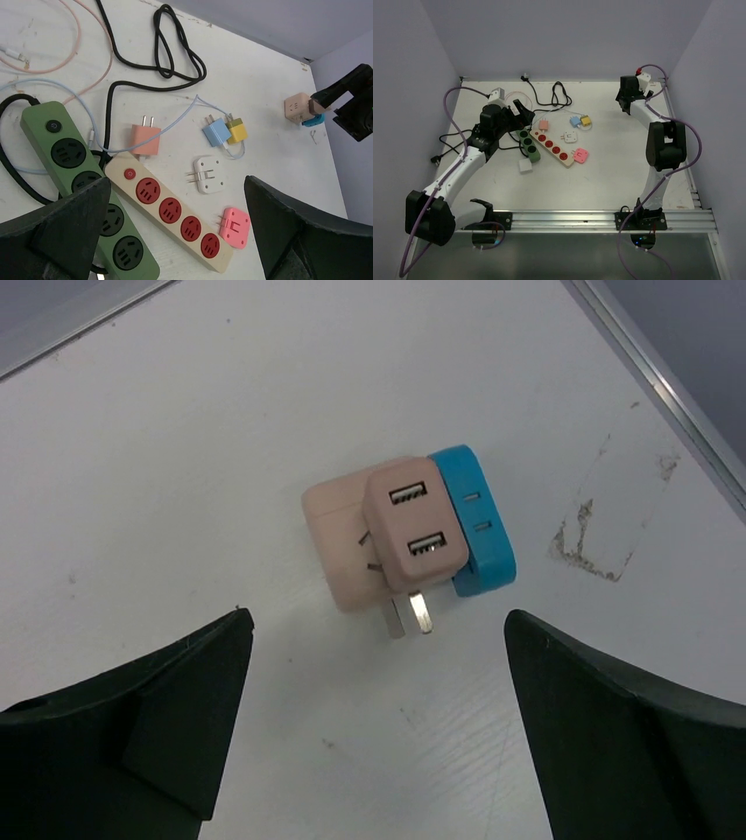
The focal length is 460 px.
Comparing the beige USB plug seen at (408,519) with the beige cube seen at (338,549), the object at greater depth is the beige cube.
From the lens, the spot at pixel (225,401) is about 257 mm away.
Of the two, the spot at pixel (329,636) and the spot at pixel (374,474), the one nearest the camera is the spot at pixel (374,474).
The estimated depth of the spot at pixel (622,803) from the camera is 77 mm.
